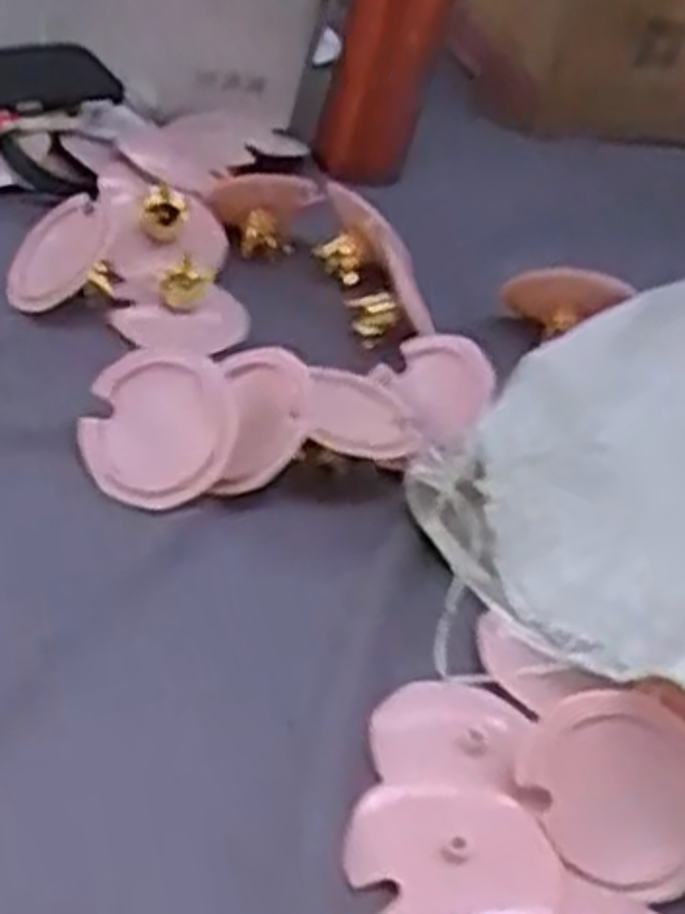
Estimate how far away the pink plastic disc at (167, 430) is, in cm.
63.1
